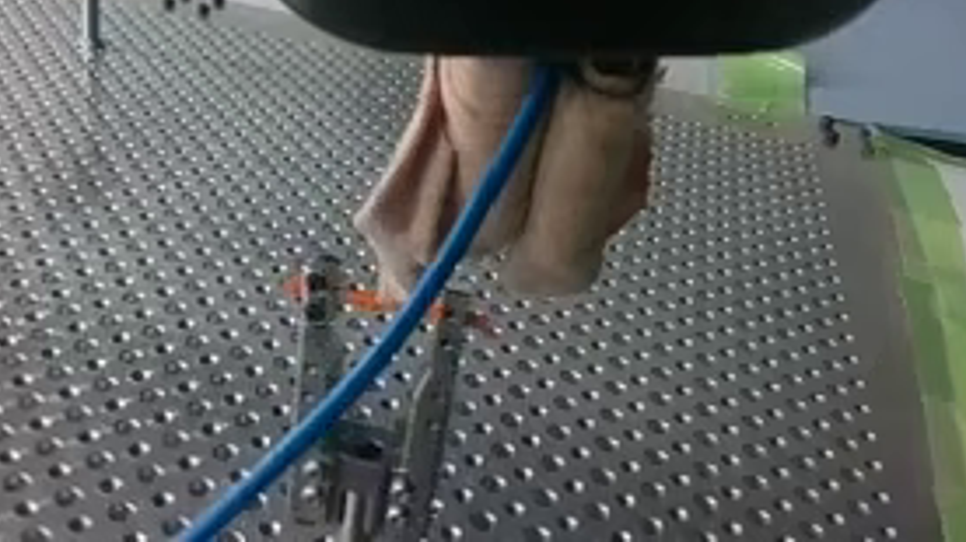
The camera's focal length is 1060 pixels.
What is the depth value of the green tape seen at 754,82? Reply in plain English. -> Roughly 86.5 cm from the viewpoint.
